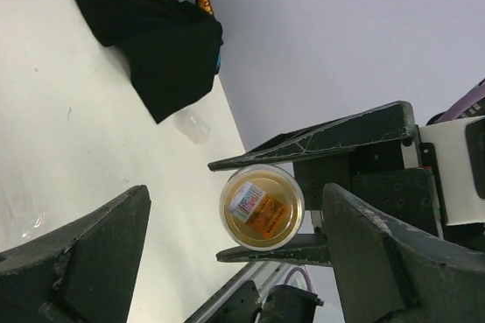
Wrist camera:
the container @ (263, 200) width = 41 mm
closer: the black cloth @ (167, 38) or the container @ (263, 200) = the container
